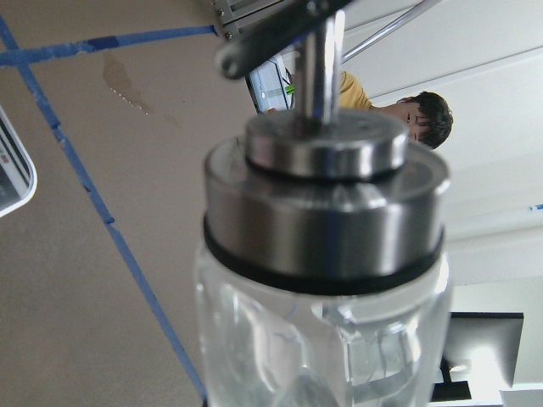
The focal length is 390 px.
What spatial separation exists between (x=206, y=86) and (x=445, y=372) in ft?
2.912

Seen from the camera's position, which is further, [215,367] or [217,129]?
[217,129]

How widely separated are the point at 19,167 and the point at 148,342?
168 millimetres

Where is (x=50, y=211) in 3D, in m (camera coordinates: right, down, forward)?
(-0.146, 0.006, 0.257)

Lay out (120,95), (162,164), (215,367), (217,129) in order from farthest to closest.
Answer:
(217,129) > (162,164) > (120,95) > (215,367)

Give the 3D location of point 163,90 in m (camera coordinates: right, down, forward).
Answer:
(-0.114, -0.117, 0.409)

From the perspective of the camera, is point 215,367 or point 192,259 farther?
point 192,259

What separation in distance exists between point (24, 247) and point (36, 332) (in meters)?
0.051

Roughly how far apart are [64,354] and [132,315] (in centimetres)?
6.4

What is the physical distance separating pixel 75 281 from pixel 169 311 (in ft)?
0.331

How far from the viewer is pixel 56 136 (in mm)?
273

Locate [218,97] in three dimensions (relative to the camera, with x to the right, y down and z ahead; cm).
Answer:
(-7.3, -14.0, 52.8)

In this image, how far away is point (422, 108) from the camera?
1.394 metres

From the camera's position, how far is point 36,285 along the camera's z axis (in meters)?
0.237

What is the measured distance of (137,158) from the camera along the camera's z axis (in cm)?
34.8

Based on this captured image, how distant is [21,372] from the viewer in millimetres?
218

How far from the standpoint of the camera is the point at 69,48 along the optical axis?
11.85 inches

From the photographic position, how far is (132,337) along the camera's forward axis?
0.299m

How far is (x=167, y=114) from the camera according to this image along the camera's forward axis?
40.7cm

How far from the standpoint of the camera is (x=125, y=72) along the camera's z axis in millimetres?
357

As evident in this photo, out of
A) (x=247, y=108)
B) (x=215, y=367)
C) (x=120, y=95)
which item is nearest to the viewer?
(x=215, y=367)

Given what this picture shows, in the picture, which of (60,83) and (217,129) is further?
(217,129)

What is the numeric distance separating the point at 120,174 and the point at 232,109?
27.0cm
